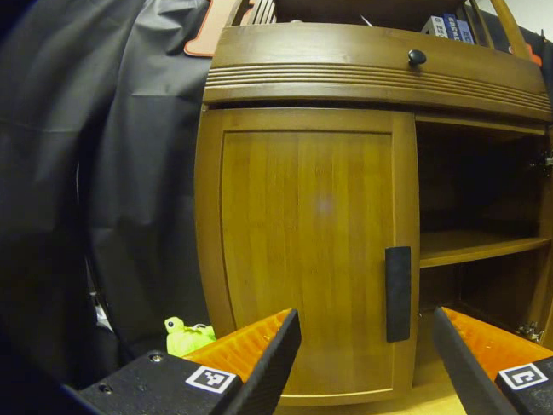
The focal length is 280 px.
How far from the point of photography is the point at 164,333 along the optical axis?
699mm

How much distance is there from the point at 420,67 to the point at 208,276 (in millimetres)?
419

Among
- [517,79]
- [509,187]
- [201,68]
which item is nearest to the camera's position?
[517,79]

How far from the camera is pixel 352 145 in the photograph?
1.007ft

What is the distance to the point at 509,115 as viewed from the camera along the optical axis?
274 mm

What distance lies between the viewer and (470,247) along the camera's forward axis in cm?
32.5

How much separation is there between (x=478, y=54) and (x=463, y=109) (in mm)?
133

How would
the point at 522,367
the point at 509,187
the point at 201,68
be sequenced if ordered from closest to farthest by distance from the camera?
1. the point at 522,367
2. the point at 509,187
3. the point at 201,68

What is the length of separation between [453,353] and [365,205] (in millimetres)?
233

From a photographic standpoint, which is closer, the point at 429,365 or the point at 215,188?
the point at 215,188

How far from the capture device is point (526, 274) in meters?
0.343

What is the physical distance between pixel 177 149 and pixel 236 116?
448 millimetres

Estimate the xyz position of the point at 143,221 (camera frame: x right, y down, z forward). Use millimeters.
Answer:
(-357, 47, 660)

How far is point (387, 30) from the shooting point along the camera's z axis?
11.76 inches

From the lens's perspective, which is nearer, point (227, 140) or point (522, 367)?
point (522, 367)

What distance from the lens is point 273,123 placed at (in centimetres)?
31.4

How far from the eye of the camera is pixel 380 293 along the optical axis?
30.6 centimetres

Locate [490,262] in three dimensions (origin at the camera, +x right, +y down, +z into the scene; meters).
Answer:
(0.482, 0.163, 0.480)

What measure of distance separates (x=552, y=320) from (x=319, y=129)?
1.756 ft

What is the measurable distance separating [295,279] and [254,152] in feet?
0.575

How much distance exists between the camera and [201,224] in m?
0.322

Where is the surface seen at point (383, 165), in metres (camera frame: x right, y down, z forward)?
(0.127, -0.057, 0.303)

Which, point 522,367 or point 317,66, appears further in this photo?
point 317,66
